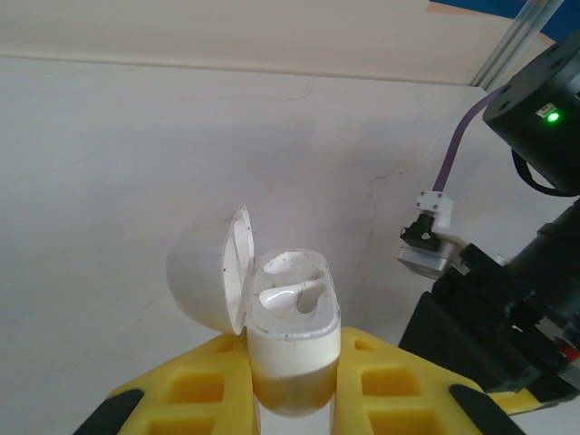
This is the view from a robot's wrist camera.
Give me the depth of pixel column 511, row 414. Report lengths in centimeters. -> 21.3 centimeters
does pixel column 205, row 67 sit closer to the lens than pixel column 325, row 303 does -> no
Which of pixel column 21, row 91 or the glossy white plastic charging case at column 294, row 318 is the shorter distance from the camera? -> the glossy white plastic charging case at column 294, row 318
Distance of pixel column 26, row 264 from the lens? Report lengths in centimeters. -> 25.0 centimeters
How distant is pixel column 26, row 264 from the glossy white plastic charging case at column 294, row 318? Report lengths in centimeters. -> 25.6 centimeters
